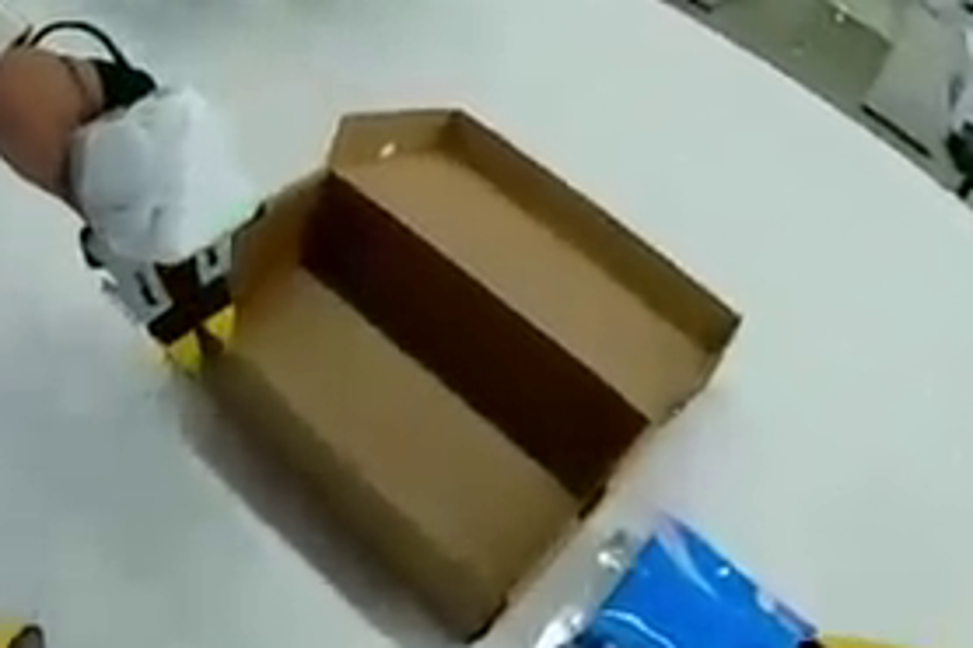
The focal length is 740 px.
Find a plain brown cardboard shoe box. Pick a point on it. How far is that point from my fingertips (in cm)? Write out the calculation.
Where the fingertips would meet: at (453, 614), depth ≈ 12.8 cm
Plain brown cardboard shoe box: at (456, 352), depth ≈ 51.4 cm
Ahead = object depth − fingertip depth = 51.4 − 12.8 = 38.6 cm
Right of the fingertips ≈ 3.4 cm
Down from the fingertips ≈ -2.8 cm
Total distance = √(ahead² + right² + down²) = √(38.6² + 3.4² + (-2.8)²) = 38.9 cm
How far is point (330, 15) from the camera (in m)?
0.849
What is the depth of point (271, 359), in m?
0.520
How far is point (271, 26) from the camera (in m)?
0.817
